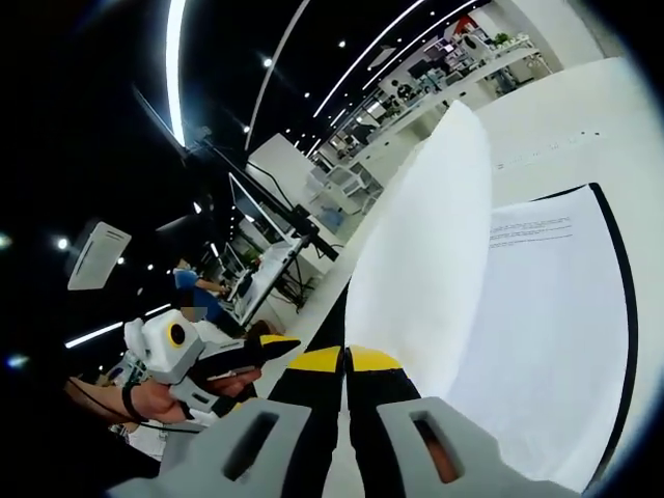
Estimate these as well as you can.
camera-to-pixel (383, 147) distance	8 ft
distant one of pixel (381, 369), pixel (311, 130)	Pixel (311, 130)
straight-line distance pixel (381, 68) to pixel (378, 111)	4 ft
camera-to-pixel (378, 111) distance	16 ft
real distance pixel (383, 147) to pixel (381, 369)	9 ft
